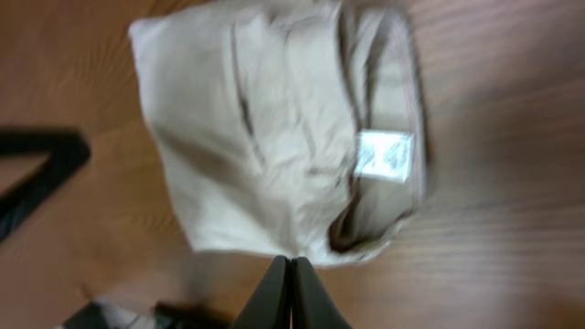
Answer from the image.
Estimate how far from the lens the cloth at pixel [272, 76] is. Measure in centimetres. 26
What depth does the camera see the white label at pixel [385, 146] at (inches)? 9
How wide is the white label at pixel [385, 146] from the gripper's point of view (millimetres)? 41
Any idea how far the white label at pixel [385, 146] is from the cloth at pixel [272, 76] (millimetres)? 114
